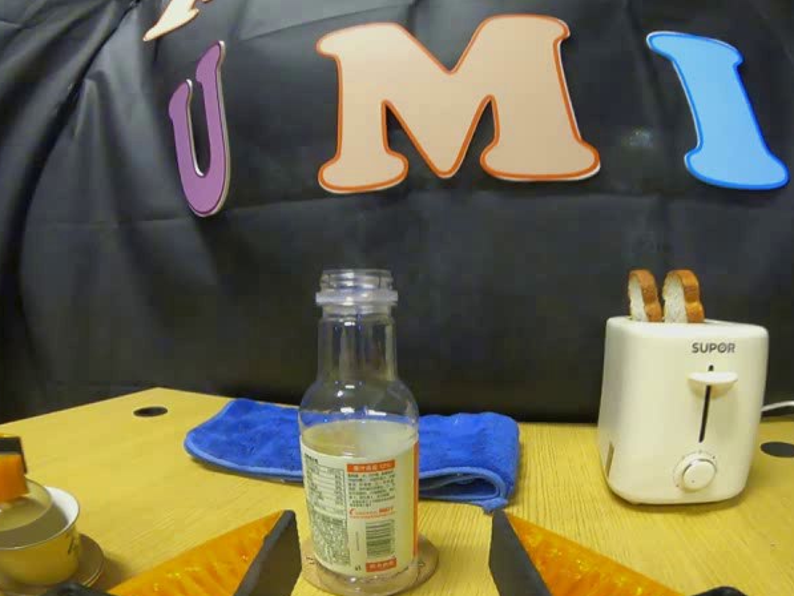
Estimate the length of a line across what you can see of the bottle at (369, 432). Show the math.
Real size ≈ 5.4 cm
Edges: (301, 435), (417, 431)
Size in the image = √((417 − 301)² + (435 − 431)²) = 116 px
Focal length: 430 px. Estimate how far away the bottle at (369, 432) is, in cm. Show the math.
Depth = focal length × real size ÷ size in the image = 430 × 5.4 ÷ 116 = 20.0 cm
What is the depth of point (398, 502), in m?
0.19
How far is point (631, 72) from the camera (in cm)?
41.2
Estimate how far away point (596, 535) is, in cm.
26.4
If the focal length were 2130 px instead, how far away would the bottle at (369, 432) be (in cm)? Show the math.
Depth = focal length × real size ÷ size in the image = 2130 × 5.4 ÷ 116 = 99.2 cm
